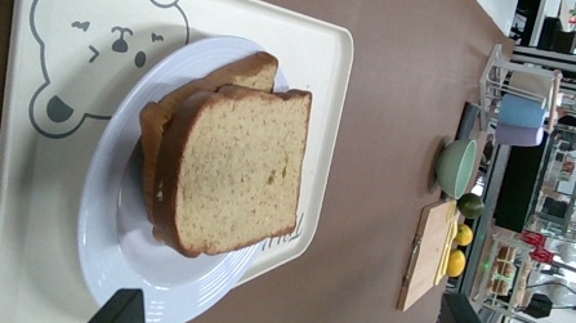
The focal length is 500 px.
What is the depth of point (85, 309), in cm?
34.1
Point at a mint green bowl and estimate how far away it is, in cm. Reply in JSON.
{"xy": [458, 157], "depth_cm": 104.1}
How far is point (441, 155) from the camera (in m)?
1.068
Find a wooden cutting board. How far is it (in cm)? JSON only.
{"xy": [429, 243], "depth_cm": 113.4}
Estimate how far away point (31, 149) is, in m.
0.278
